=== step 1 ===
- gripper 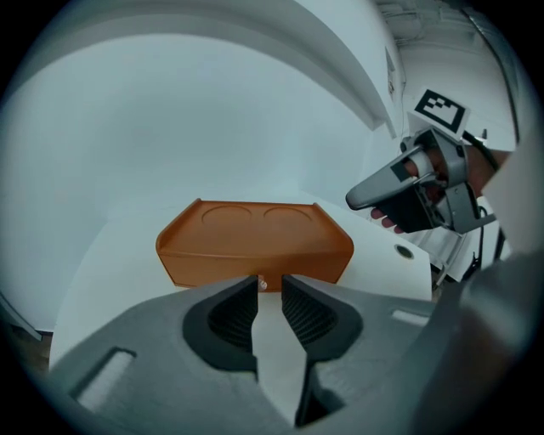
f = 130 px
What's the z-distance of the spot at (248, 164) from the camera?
~437 millimetres
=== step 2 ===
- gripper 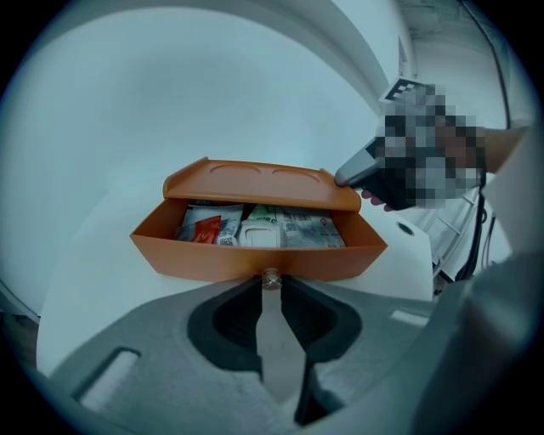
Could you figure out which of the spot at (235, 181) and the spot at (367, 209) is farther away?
The spot at (367, 209)
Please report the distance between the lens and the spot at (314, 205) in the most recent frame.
~136 millimetres
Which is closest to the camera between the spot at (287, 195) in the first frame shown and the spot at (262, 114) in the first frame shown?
The spot at (262, 114) in the first frame shown
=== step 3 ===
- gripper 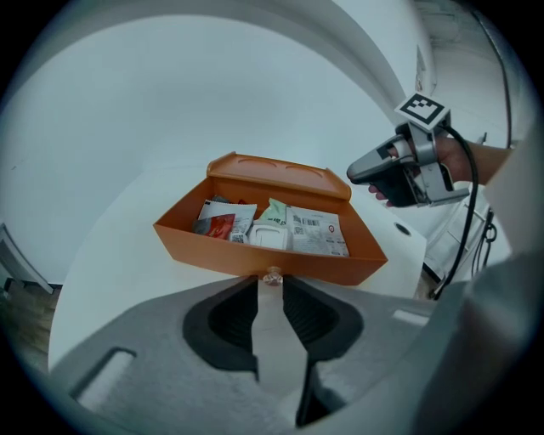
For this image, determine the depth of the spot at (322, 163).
~629 millimetres
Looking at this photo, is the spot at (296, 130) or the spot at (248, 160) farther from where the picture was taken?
The spot at (296, 130)
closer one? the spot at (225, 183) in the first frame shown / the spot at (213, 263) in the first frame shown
The spot at (213, 263) in the first frame shown
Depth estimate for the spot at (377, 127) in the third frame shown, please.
~604 millimetres
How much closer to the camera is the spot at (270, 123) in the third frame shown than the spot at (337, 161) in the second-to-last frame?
349 millimetres
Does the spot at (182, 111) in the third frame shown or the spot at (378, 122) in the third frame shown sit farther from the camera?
The spot at (378, 122) in the third frame shown
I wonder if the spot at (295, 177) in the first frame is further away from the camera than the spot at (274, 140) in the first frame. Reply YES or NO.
YES
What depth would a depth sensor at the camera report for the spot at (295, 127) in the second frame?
~474 millimetres
